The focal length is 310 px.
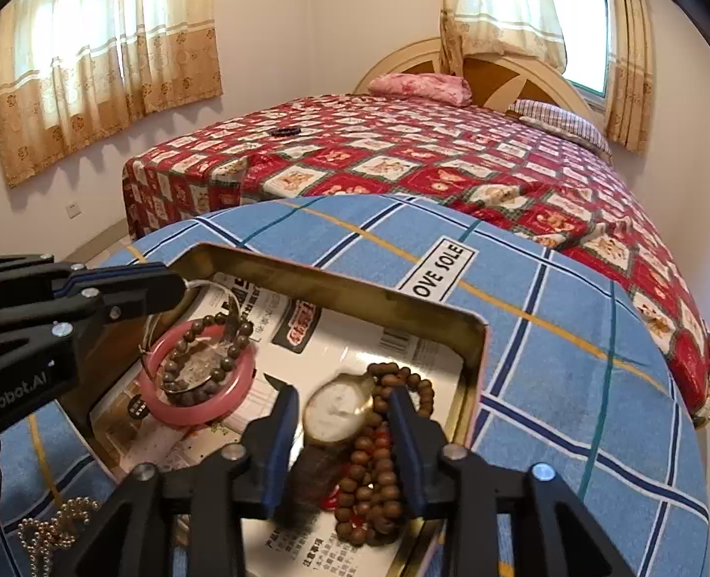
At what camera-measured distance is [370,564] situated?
89mm

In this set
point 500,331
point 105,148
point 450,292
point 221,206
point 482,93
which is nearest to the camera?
point 500,331

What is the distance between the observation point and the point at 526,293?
213 millimetres

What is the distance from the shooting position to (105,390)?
141 mm

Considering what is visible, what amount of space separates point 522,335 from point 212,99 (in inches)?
89.39

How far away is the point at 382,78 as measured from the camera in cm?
158.8

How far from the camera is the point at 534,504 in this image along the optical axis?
0.164 feet

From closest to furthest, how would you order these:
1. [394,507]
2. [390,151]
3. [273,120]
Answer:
[394,507] → [390,151] → [273,120]

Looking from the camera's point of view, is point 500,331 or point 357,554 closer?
point 357,554

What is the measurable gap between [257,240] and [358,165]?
254 millimetres

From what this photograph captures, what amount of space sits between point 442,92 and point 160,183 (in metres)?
1.563

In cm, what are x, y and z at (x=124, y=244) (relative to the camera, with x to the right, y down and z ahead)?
(-139.7, -31.0, 146.9)

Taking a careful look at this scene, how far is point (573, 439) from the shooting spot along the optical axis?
12.5 centimetres

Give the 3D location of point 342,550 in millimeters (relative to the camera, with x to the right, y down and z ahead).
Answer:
(-4, 111, 95)

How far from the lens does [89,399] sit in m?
0.127

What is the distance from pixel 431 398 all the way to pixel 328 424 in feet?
0.206

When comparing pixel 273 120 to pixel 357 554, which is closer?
pixel 357 554

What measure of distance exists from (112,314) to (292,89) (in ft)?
8.881

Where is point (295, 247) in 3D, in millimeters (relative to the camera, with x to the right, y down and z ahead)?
(-50, -35, 255)

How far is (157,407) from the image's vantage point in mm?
139

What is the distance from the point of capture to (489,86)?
5.173 feet

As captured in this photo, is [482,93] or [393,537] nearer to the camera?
[393,537]

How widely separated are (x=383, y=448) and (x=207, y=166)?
2.018ft
